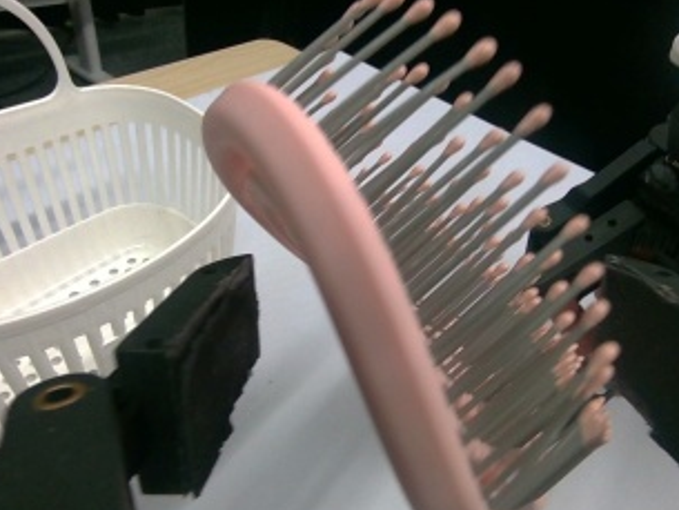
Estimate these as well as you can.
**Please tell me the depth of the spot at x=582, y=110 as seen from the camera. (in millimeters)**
I'd estimate 1103 millimeters.

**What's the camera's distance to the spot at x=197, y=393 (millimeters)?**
I'd say 68 millimeters.

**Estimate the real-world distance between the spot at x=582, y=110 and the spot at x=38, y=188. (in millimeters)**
1167 millimeters

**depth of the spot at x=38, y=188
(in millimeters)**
Maybe 244 millimeters.

